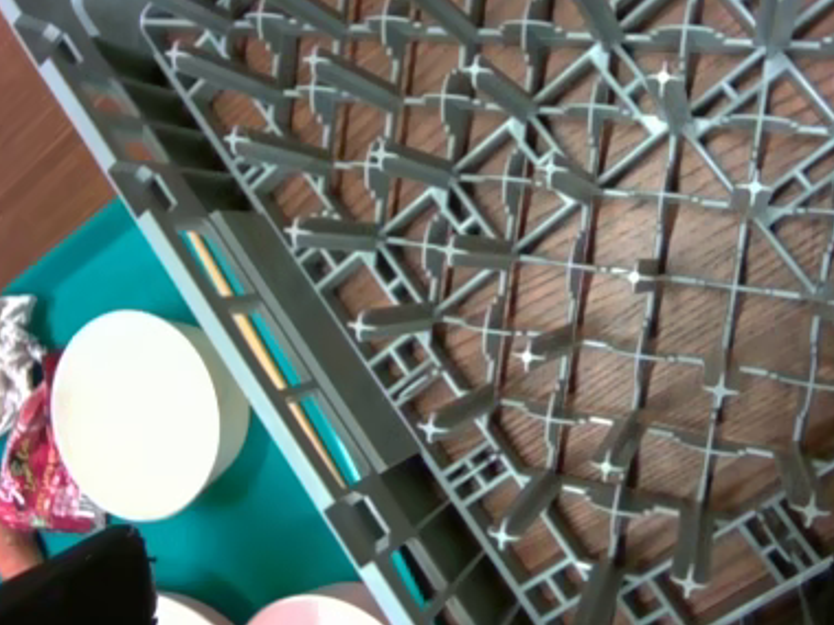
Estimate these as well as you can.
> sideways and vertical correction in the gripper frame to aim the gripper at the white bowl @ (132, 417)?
20.4 centimetres left; 15.4 centimetres down.
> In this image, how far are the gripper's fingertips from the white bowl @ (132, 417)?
37.0 centimetres.
